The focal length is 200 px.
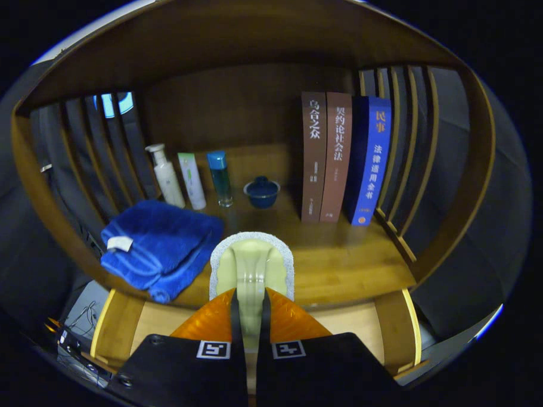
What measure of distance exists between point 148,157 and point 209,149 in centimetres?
16.1

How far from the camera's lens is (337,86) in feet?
1.154

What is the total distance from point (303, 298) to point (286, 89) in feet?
1.493

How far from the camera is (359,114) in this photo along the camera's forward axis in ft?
0.857

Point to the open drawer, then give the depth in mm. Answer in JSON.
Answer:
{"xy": [390, 327], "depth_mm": 220}

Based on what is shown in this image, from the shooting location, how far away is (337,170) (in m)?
0.304

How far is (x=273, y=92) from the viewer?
36.7 centimetres

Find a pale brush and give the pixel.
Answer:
(252,266)

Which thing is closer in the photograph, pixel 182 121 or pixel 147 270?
pixel 147 270

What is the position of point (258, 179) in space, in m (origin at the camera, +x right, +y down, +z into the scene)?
(-0.027, -0.058, 0.407)

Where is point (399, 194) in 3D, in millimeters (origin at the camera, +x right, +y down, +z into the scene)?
(227, -21, 290)

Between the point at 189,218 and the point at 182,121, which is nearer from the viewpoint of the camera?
the point at 189,218

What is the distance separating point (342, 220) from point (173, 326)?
0.416 m

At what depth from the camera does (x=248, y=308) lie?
0.351 ft

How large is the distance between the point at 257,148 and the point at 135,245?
35.3 cm

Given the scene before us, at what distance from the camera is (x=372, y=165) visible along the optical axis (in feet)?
0.916

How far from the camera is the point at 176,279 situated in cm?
23.0

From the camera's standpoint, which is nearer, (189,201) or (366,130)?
(366,130)

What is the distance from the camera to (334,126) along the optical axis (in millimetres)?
259
